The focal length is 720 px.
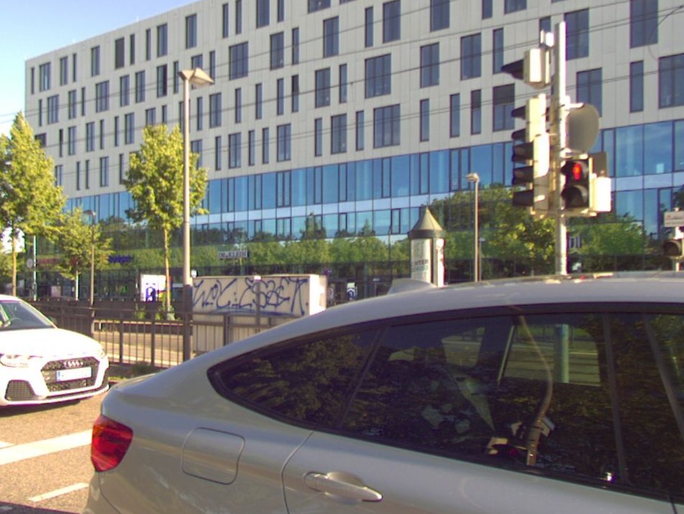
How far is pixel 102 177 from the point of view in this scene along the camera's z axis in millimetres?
68578

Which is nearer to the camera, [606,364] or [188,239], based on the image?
[606,364]

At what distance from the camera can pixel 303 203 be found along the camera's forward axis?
173 feet

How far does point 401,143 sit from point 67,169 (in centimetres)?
3512

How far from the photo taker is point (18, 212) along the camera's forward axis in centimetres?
3125

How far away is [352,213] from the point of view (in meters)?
51.0

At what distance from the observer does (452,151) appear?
4761 centimetres

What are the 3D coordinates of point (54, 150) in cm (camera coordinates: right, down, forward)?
(-2846, -1036, 6803)

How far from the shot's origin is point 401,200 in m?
49.1

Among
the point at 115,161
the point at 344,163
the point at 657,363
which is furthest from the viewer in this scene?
the point at 115,161

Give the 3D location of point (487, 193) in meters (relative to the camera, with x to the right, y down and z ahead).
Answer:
(8.72, -3.71, 46.23)

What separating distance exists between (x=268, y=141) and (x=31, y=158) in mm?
24783

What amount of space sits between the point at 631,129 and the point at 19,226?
1297 inches

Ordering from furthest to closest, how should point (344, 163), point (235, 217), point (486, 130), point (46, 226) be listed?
point (235, 217) → point (344, 163) → point (486, 130) → point (46, 226)

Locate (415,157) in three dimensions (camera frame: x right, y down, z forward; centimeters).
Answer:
(465, -627, 4866)

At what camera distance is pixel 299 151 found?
53.4 metres

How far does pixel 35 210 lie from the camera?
31165mm

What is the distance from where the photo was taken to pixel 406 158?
49.2 meters

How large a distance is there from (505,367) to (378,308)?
847 mm

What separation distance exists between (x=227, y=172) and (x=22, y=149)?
26.3m

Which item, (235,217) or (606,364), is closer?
(606,364)

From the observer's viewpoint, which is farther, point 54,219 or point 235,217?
point 235,217

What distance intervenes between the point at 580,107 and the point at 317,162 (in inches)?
1730
